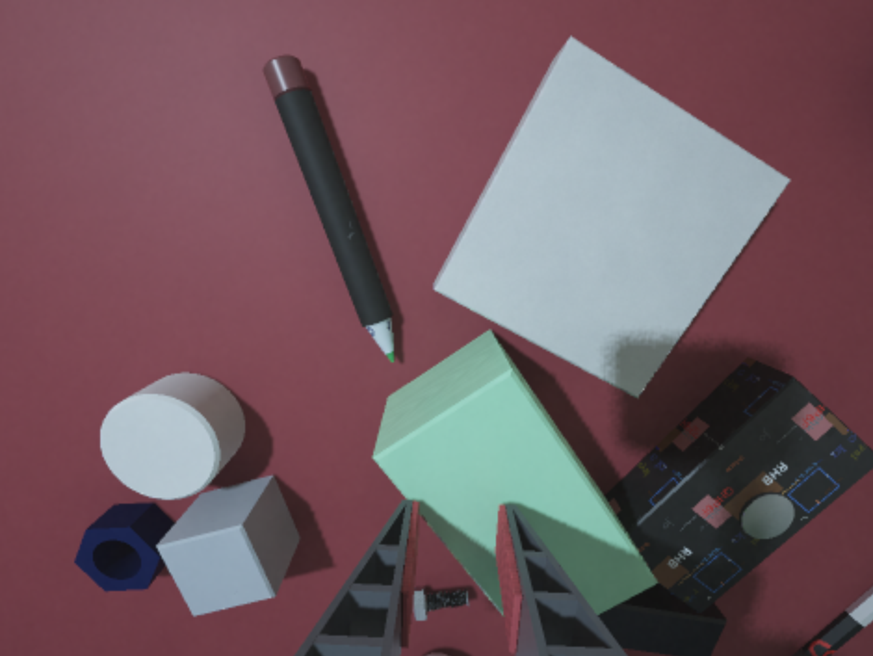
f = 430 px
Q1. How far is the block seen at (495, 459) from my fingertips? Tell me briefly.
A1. 0.025 meters.

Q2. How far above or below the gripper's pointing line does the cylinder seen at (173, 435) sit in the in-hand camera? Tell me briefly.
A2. That's 0.018 meters up, gripper frame.

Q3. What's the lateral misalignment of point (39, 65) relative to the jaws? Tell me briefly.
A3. For point (39, 65): 0.147 meters to the left.

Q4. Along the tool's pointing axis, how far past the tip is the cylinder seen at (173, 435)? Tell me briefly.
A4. Approx. 0.024 meters.

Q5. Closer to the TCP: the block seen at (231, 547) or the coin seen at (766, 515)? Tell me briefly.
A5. The answer is the block.

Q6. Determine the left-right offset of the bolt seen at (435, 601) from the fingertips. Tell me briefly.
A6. About 0.009 meters to the left.

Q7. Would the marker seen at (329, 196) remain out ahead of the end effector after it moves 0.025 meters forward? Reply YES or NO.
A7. YES

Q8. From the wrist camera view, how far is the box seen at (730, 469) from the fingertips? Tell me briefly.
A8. Estimated at 0.112 meters.

